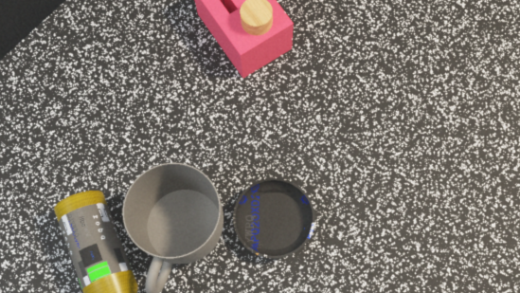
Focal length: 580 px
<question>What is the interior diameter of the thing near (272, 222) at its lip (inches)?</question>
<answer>3.1 inches</answer>
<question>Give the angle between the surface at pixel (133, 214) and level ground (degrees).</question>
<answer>88°</answer>
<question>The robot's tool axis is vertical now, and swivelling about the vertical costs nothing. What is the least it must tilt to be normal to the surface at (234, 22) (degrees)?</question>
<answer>0°</answer>
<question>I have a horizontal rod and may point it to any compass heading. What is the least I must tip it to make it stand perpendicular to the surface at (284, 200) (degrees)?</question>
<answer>89°</answer>
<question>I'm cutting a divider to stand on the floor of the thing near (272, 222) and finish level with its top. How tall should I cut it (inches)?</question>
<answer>0.6 inches</answer>
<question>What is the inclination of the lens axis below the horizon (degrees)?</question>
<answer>71°</answer>
